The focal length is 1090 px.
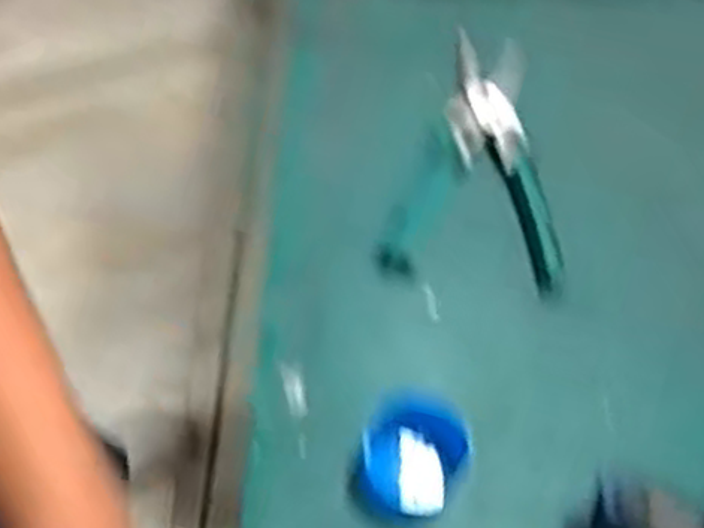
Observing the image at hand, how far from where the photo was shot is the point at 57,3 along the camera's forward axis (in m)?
1.822

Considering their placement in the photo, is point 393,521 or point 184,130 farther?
point 184,130

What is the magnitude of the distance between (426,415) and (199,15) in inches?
51.06

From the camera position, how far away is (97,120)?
69.68 inches

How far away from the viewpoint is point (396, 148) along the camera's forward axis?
80.3 centimetres

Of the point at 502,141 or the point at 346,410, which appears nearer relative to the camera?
the point at 346,410

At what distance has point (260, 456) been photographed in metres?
0.708

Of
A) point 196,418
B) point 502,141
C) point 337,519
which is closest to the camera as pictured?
point 337,519

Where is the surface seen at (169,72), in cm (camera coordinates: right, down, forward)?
(-30.1, -31.6, 179.0)

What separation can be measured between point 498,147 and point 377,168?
0.089 m

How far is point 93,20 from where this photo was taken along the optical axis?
1813mm

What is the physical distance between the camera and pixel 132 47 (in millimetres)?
1803

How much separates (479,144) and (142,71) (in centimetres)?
109.6

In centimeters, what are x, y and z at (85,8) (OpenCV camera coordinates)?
(-44.5, -42.8, 181.0)

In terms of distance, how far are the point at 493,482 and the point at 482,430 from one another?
3.6cm

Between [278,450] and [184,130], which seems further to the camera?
[184,130]

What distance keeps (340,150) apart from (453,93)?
0.320ft

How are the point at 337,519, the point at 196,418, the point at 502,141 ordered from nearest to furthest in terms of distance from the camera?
1. the point at 337,519
2. the point at 502,141
3. the point at 196,418

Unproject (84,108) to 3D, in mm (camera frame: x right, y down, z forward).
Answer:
(-440, -256, 1773)

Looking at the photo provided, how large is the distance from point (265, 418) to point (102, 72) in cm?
120.0

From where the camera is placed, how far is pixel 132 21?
181.8cm

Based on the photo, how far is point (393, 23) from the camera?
33.99 inches

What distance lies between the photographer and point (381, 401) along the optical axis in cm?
70.7
